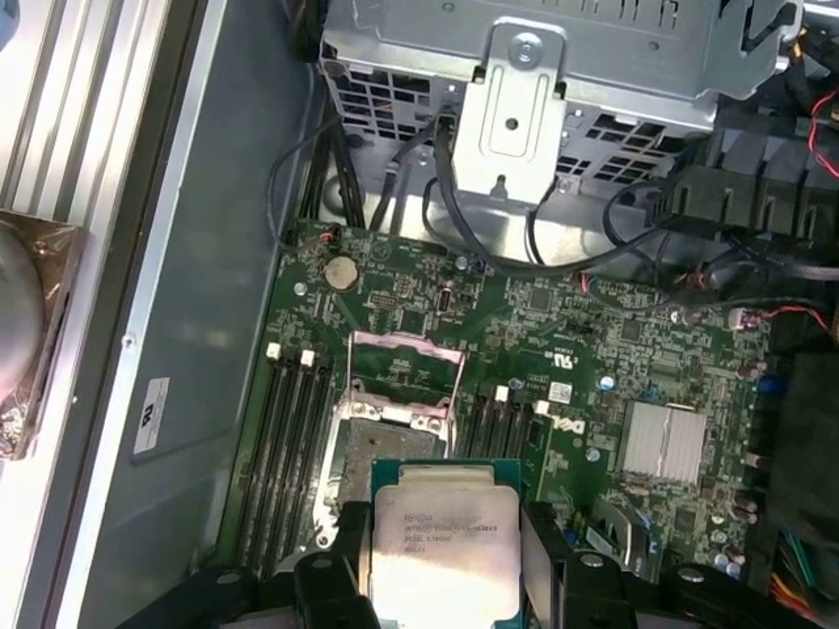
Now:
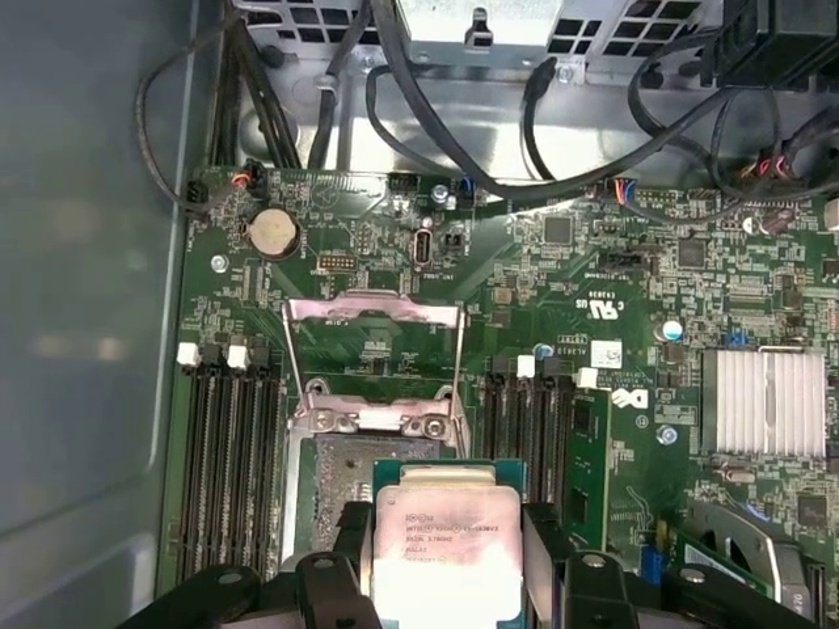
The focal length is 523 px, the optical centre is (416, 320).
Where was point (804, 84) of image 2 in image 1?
[711, 237]
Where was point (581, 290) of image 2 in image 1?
[549, 345]
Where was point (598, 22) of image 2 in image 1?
[589, 162]
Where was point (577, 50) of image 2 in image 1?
[574, 172]
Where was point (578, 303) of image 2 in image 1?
[546, 354]
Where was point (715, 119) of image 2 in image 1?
[661, 240]
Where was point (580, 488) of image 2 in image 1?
[525, 480]
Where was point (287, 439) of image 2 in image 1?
[331, 418]
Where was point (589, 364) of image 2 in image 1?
[546, 398]
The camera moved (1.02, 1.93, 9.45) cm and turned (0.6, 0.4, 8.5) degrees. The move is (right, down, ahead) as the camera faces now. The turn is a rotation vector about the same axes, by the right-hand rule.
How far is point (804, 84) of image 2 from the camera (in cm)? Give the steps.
Match in image 1: (711, 237)
Lens distortion: small
With the camera's turn undone = (711, 237) rotated by (-0.6, -0.4, -8.5) degrees = (691, 201)
Shift in y = 201 - 84 = 117 px
Pixels from centre = 201 - 320 = -119 px
Depth = (focal length * move down - pixels from centre * move ahead) / shift = (523 * 1.93 - (-119) * 9.45) / 117 = (1009.39 - (-1124.55)) / 117 = 2133.94 / 117 = 18.2 cm
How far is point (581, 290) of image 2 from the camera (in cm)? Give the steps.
Match in image 1: (549, 345)
Lens distortion: small
With the camera's turn undone = (549, 345) rotated by (-0.6, -0.4, -8.5) degrees = (548, 331)
Shift in y = 331 - 290 = 41 px
Pixels from centre = 331 - 320 = 11 px
Depth = (focal length * move down - pixels from centre * move ahead) / shift = (523 * 1.93 - 11 * 9.45) / 41 = (1009.39 - 103.95) / 41 = 905.44 / 41 = 22.1 cm
